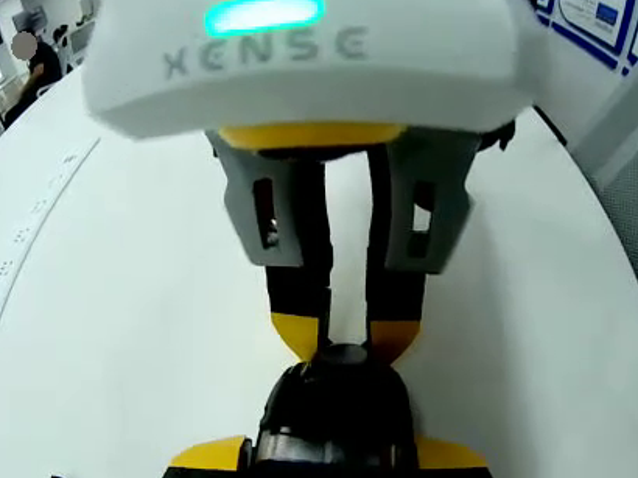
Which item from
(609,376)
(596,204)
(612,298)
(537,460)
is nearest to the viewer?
(537,460)

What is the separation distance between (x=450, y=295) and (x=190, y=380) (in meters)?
0.16

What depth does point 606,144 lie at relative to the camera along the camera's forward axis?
0.25 metres

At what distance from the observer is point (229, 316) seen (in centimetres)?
18.5

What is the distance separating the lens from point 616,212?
0.786 feet

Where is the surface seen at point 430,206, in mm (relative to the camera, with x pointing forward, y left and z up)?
(104, -36, 12)

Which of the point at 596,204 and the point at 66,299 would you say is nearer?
the point at 66,299

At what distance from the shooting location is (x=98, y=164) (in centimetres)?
31.7

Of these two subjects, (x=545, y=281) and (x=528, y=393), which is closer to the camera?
(x=528, y=393)

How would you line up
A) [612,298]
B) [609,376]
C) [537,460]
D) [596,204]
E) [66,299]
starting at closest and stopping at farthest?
[537,460] < [609,376] < [612,298] < [66,299] < [596,204]

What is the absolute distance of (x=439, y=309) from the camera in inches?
7.11

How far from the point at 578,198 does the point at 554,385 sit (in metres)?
0.20

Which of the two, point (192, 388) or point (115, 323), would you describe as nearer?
point (192, 388)

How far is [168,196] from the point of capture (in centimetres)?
26.0

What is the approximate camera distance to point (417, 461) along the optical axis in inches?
2.88

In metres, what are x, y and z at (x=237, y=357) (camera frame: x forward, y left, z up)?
(0.168, 0.046, -0.063)

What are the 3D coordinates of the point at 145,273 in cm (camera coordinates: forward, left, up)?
(21.0, 12.3, -2.0)

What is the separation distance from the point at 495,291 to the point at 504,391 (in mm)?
65

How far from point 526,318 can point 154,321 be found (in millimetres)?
234

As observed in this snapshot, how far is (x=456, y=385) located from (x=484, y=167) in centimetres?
20.0

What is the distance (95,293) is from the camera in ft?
0.66

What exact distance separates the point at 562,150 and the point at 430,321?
29.2cm

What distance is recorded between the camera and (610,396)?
12.9cm
